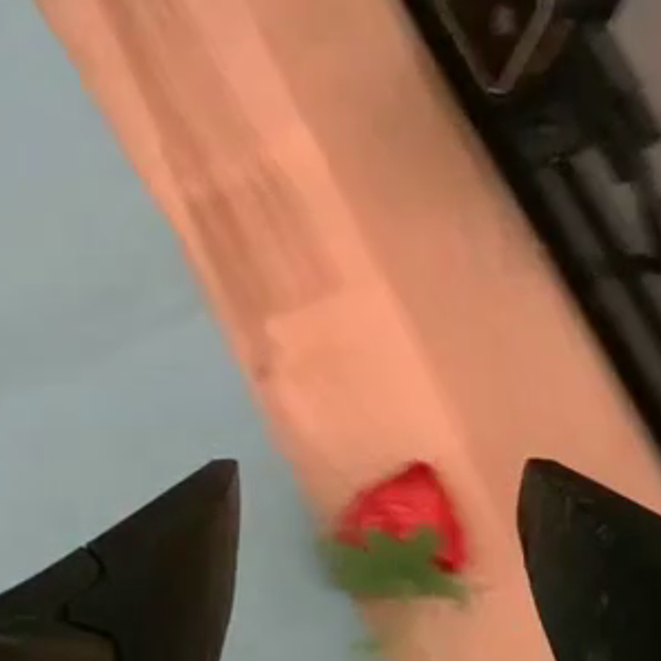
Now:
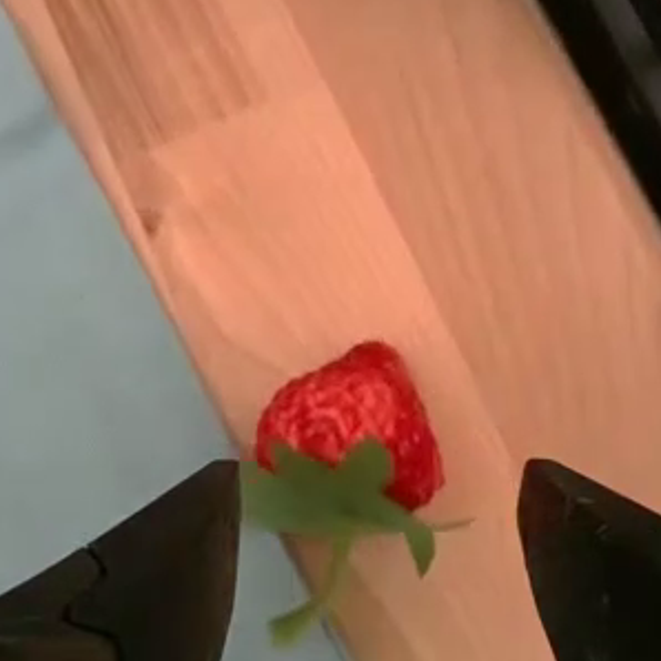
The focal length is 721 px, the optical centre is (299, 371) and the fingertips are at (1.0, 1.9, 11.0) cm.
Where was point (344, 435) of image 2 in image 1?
[403, 522]
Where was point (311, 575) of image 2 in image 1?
[373, 624]
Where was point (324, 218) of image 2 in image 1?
[384, 373]
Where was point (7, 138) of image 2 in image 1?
[166, 313]
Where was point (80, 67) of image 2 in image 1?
[216, 264]
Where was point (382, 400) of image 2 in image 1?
[428, 499]
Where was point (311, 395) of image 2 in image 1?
[378, 496]
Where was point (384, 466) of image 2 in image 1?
[433, 544]
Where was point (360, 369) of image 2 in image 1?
[412, 479]
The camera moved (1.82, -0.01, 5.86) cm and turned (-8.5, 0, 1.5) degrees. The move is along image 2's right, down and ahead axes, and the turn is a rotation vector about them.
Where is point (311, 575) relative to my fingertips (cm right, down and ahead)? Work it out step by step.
Match in image 1: (373, 624)
Lens distortion: small
Without the rotation = (373, 624) rotated by (8.5, 0, -1.5) degrees = (375, 507)
Parallax in y = 507 - 575 = -68 px
Pixels from centre = 507 - 371 = 136 px
Depth = (focal length · move down - pixels from centre · move ahead) / parallax = (721 · (-0.01) - 136 · 5.86) / (-68) = (-7.21 - 796.96) / (-68) = -804.17 / (-68) = 11.8 cm
Right of the camera = (x - centre x) · depth / focal length = (311 - 299) · 11.8 / 721 = 0.2 cm
Down from the camera = (y - centre y) · depth / focal length = (575 - 371) · 11.8 / 721 = 3.3 cm
From the fingertips = (right, down, depth) - fingertips = (0.2, 3.3, 11.8) - (1.0, 1.9, 11.0) = (-0.8, 1.4, 0.8) cm
Between the fingers? maybe
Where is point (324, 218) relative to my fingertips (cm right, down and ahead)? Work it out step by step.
Match in image 1: (384, 373)
Lens distortion: small
Without the rotation = (384, 373) rotated by (8.5, 0, -1.5) degrees = (384, 263)
Parallax in x = 384 - 324 = 60 px
Pixels from centre = 384 - 299 = 85 px
Depth = (focal length · move right - pixels from centre · move ahead) / parallax = (721 · 1.82 - 85 · 5.86) / 60 = (1312.22 - 498.1) / 60 = 814.12 / 60 = 13.6 cm
Right of the camera = (x - centre x) · depth / focal length = (324 - 299) · 13.6 / 721 = 0.5 cm
Down from the camera = (y - centre y) · depth / focal length = (218 - 371) · 13.6 / 721 = -2.9 cm
From the fingertips = (right, down, depth) - fingertips = (0.5, -2.9, 13.6) - (1.0, 1.9, 11.0) = (-0.5, -4.8, 2.6) cm
Between the fingers? no
